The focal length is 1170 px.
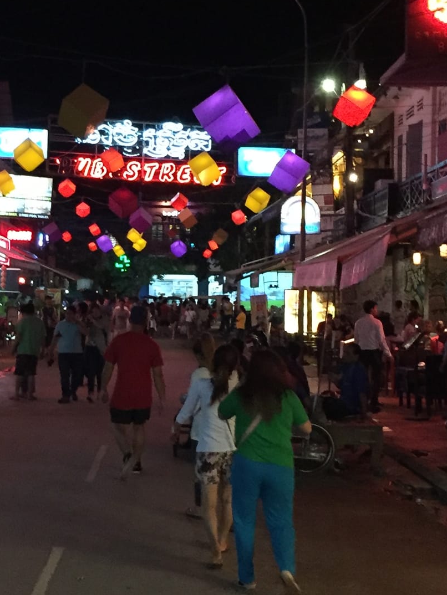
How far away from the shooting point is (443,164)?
2723 centimetres

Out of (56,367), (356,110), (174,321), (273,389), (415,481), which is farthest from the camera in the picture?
(174,321)

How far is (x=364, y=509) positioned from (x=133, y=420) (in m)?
2.57

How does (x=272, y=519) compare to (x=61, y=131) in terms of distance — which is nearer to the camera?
(x=272, y=519)

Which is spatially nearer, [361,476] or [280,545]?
[280,545]

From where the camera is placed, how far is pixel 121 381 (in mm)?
12306

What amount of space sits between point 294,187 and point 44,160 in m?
13.8

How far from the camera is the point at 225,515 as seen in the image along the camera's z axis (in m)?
9.20

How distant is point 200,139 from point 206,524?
3627cm

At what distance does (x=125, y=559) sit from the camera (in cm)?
878

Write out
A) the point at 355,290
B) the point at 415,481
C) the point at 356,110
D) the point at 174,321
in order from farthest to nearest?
the point at 174,321 → the point at 355,290 → the point at 356,110 → the point at 415,481

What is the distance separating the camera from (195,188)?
45018 mm

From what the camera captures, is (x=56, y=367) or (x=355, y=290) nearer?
(x=56, y=367)

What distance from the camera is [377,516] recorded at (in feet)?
38.1

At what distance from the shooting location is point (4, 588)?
771 centimetres

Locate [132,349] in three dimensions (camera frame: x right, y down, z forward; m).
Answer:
(-0.95, 0.55, 12.24)

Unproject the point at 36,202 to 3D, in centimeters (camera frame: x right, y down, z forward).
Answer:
(-840, -429, 5239)

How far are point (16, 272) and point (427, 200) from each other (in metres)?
23.5

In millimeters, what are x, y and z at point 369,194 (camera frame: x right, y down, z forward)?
(4513, -3204, 37189)

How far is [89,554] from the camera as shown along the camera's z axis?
8896 millimetres

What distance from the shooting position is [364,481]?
1404 cm

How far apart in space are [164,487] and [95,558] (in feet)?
12.1

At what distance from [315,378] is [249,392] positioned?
68.9 feet
